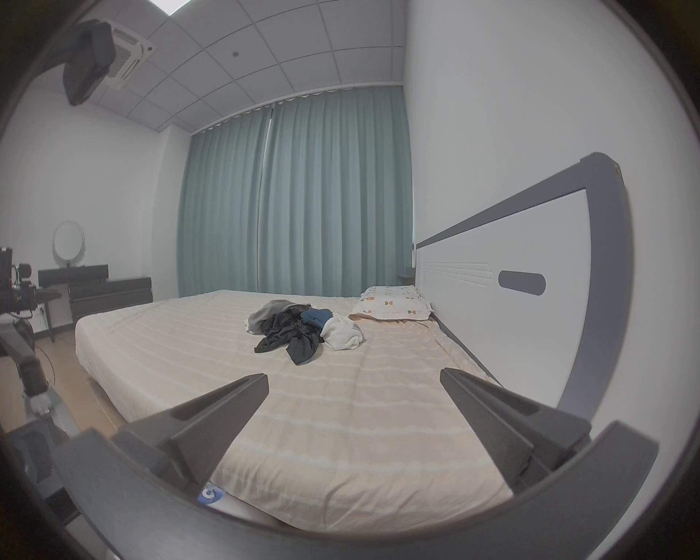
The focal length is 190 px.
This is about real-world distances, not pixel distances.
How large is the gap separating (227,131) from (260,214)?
159.1cm

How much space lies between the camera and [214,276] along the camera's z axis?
2.178m

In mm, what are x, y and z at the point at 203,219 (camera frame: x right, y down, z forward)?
(-2003, -838, 2134)

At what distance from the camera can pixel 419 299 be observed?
41.00 inches

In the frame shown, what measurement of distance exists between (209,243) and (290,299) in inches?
65.48

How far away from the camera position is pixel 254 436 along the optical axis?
25.3cm

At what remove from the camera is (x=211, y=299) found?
4.356 feet

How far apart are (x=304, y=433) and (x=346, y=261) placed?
1703 millimetres

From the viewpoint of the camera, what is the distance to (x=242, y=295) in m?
1.572

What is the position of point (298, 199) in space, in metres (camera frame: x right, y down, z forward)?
(-0.559, -0.880, 1.923)

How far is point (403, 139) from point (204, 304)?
2406mm

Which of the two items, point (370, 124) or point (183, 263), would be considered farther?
point (183, 263)

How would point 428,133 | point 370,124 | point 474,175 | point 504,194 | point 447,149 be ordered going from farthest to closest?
point 370,124 → point 428,133 → point 447,149 → point 474,175 → point 504,194

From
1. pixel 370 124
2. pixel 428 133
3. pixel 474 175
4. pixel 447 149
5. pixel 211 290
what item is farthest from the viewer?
pixel 211 290

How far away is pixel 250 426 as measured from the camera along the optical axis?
274 millimetres

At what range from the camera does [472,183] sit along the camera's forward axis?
520mm

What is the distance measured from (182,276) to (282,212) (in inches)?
76.31

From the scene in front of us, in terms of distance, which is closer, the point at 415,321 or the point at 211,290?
the point at 415,321

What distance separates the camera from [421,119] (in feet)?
3.653

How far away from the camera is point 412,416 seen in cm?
31.4

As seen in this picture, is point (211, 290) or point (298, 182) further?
point (211, 290)

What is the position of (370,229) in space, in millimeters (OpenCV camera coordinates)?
(215, -515, 1867)

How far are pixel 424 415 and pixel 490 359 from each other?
0.234 m
